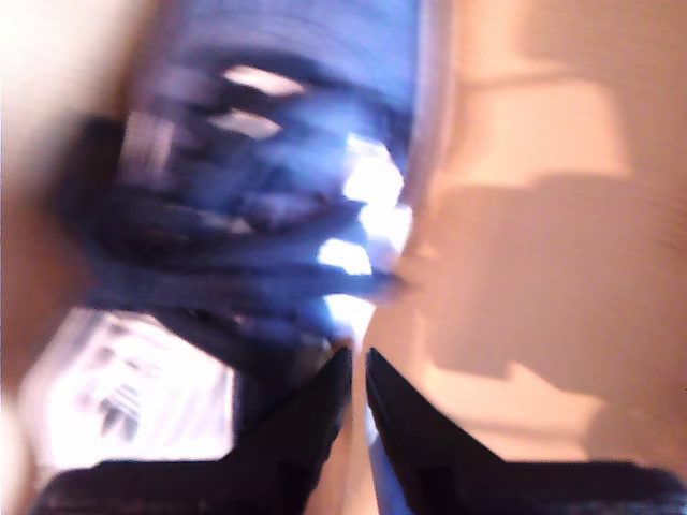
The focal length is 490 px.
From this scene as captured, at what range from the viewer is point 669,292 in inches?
6.27

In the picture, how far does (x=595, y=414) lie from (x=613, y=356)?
21 millimetres

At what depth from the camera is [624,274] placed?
16.1 cm

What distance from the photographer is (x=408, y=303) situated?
0.590ft

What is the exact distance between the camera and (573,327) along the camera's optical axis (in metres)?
0.17

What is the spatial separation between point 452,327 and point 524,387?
0.03 m

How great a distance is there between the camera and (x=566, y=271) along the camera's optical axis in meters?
0.16

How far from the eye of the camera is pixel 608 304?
163mm

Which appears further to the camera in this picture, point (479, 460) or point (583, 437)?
point (583, 437)

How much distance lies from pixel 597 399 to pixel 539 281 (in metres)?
0.04

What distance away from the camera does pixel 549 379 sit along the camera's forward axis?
6.66 inches

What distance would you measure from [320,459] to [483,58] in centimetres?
14.1

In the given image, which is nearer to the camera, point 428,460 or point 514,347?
point 428,460

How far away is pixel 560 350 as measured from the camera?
16.7cm

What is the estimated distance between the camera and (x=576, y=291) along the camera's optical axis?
0.539 ft

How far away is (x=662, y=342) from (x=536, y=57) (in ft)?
0.34

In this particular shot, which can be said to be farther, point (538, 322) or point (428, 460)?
point (538, 322)

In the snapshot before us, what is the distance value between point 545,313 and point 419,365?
4.8cm

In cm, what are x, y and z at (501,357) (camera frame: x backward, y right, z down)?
(-17.2, 5.3, 3.5)

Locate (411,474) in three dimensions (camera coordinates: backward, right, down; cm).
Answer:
(-7.5, 0.9, 3.3)

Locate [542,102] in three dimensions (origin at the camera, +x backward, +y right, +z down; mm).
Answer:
(-163, 64, -51)
